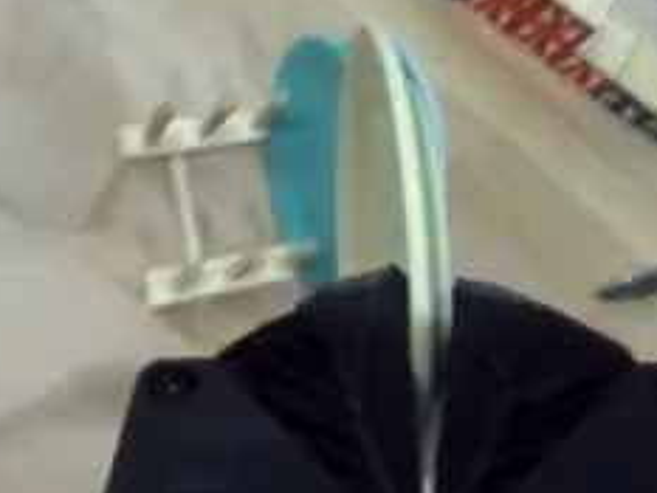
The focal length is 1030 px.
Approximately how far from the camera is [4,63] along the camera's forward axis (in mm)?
486

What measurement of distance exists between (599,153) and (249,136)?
7.80 inches

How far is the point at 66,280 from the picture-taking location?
1.572ft

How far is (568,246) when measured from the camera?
0.55m

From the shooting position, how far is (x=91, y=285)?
0.48 m

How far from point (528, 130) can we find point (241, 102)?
0.511 ft

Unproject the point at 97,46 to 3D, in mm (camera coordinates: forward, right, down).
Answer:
(497, -108, -95)

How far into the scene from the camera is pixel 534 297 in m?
0.54

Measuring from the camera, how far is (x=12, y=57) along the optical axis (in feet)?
1.60

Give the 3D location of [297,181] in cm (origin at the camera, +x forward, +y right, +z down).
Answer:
(48.7, -1.4, -3.1)

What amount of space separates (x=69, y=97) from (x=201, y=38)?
0.228ft

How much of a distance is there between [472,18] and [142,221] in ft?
0.68

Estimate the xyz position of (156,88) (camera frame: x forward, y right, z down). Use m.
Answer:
(0.502, -0.081, -0.076)

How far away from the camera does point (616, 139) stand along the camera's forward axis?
0.56 m

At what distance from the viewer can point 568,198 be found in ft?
1.81

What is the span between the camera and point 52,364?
1.550 ft
